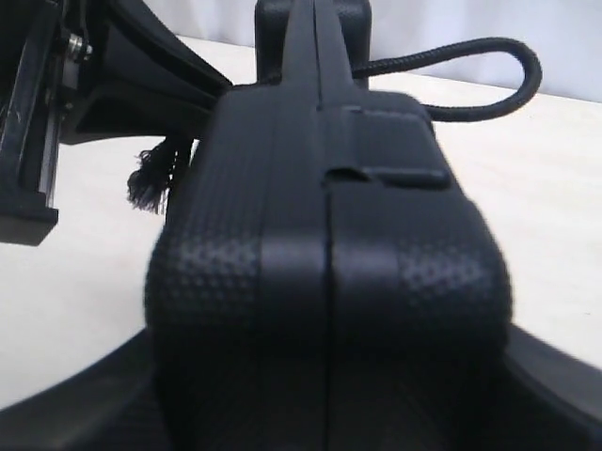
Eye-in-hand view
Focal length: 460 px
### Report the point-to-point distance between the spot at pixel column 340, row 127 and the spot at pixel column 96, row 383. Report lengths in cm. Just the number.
5.7

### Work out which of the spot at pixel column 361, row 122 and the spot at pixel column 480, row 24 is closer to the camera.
spot at pixel column 361, row 122

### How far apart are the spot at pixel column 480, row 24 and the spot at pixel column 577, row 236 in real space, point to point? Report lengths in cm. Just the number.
26.5

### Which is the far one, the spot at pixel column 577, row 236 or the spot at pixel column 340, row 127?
spot at pixel column 577, row 236

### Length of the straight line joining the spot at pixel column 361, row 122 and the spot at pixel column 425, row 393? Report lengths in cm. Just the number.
4.4

